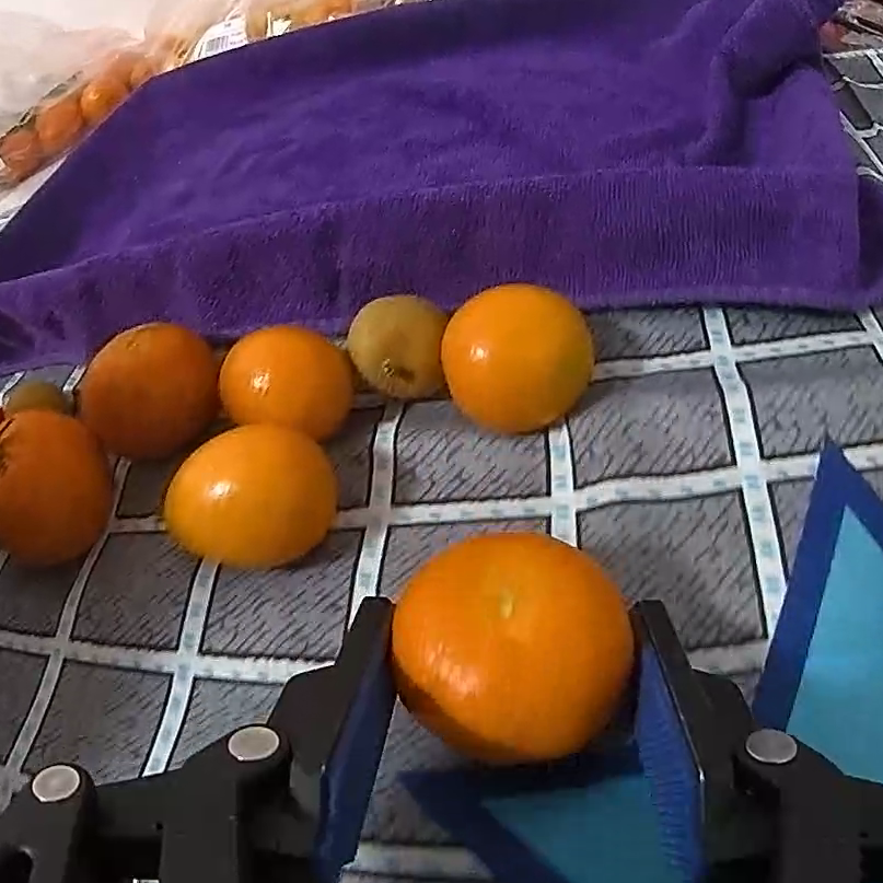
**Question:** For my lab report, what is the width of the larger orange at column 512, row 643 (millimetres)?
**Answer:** 38mm.

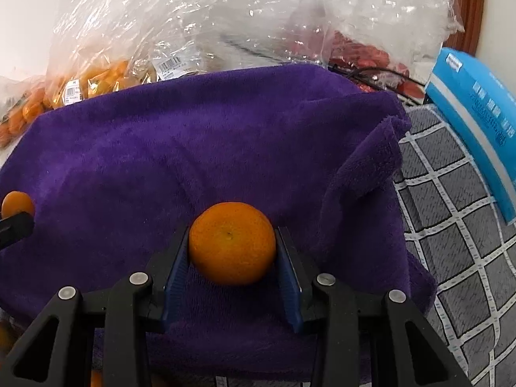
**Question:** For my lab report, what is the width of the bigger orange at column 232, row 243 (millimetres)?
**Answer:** 38mm.

